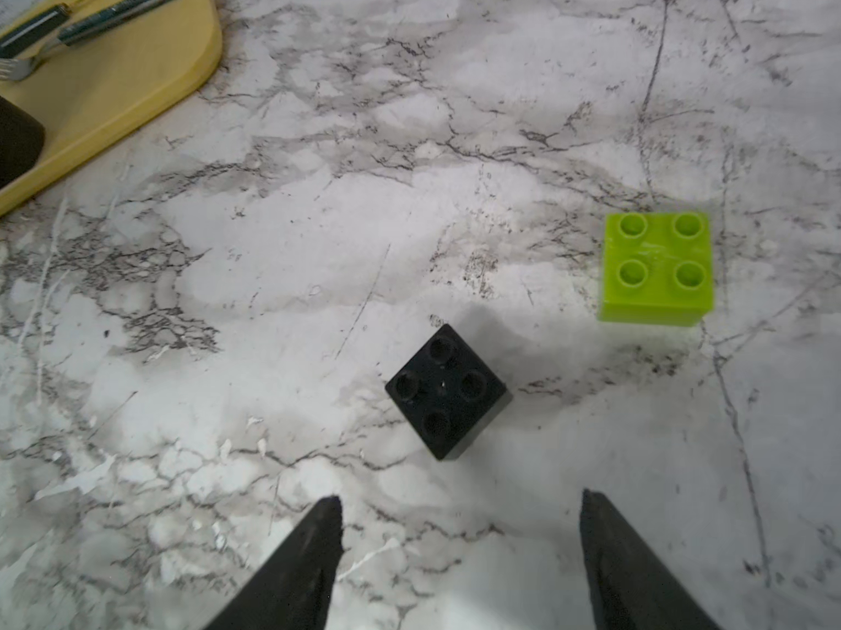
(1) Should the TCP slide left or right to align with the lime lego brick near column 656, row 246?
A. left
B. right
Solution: B
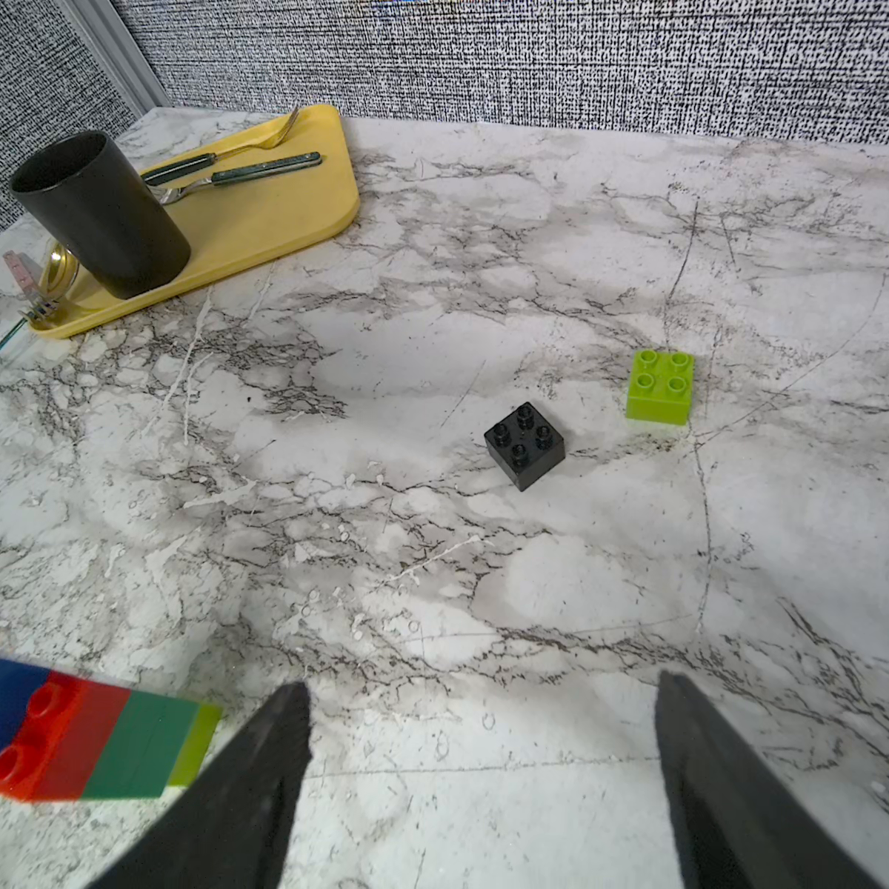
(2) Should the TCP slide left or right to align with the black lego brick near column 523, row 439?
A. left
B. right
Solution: B
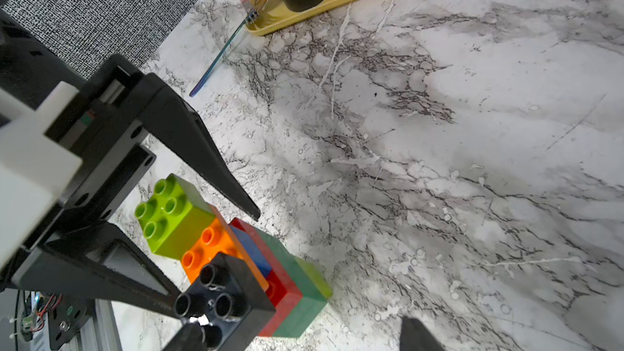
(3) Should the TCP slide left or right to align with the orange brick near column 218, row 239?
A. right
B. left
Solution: B
